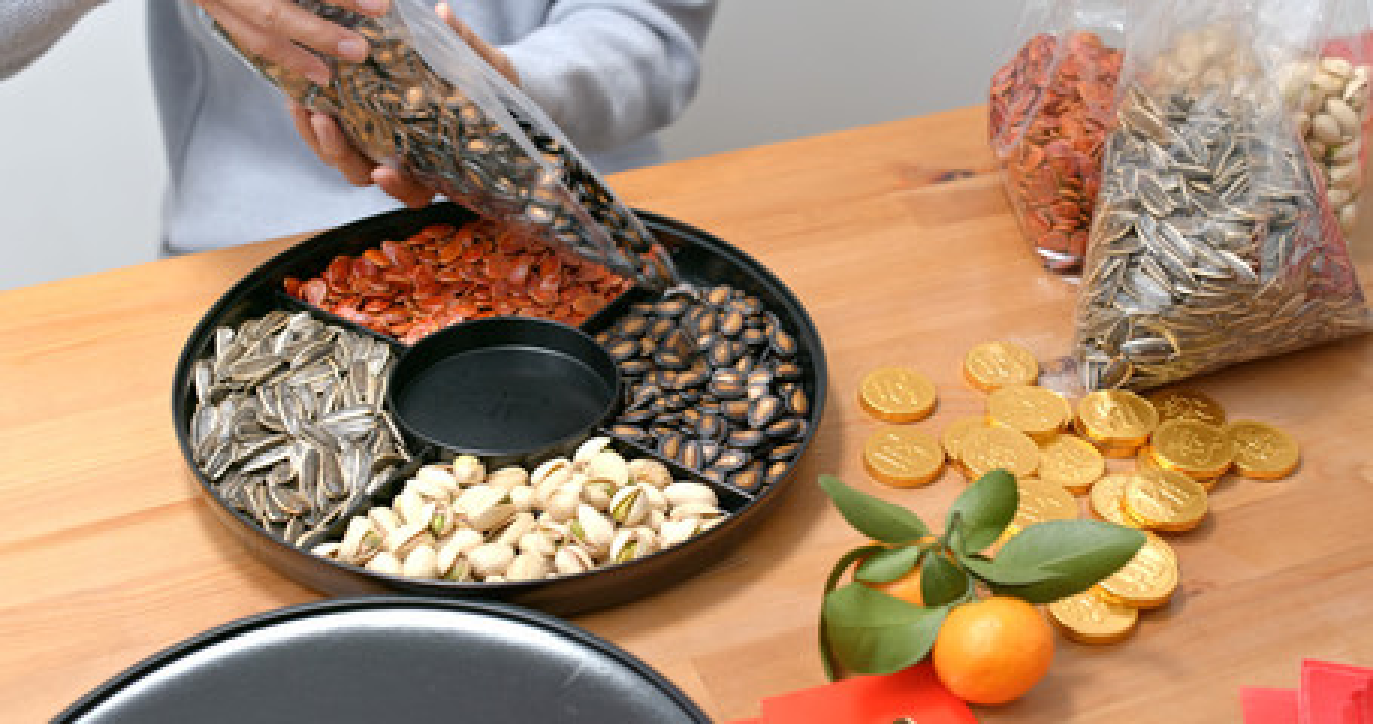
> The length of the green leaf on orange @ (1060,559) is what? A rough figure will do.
It's 7 centimeters long.
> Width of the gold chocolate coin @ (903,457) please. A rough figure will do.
Best guess: 4 centimeters.
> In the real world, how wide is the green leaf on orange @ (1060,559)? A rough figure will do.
roughly 3 centimeters
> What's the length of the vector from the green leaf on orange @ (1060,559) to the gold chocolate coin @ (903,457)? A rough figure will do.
About 17 centimeters, straight-line.
